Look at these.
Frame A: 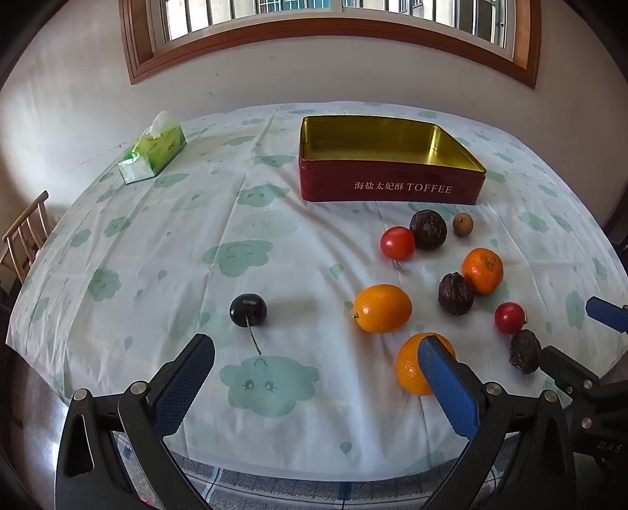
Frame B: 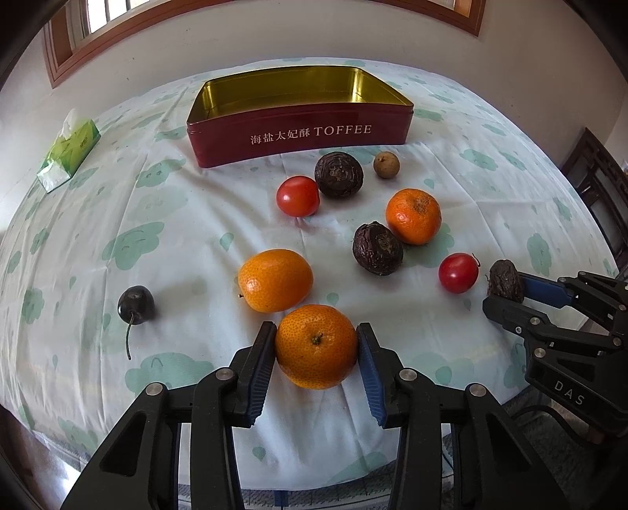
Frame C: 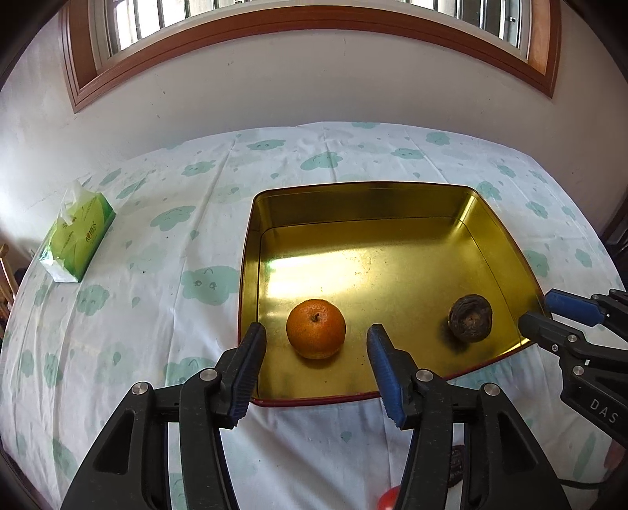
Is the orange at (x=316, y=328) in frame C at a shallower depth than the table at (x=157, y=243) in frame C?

Yep.

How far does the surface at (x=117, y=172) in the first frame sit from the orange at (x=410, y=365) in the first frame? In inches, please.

About 26.4 inches.

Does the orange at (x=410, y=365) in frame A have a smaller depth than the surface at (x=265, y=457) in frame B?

Nope.

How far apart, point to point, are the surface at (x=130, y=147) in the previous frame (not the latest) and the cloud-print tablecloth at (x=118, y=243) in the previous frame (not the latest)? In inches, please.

About 8.0 inches.

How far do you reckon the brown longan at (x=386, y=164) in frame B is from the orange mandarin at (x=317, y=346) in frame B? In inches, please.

About 6.5 inches.

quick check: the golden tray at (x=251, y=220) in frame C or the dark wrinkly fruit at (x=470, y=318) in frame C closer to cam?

The dark wrinkly fruit.

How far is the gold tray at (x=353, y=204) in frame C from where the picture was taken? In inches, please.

About 9.2 inches.

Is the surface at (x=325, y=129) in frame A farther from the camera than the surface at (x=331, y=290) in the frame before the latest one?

Yep.

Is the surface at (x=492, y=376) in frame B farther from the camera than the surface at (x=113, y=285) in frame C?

Nope.

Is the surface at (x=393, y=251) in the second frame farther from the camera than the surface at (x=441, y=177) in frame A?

Nope.

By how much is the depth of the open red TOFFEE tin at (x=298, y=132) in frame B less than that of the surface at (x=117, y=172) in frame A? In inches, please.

7.8 inches.

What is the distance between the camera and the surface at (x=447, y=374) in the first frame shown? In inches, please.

About 3.0 inches.

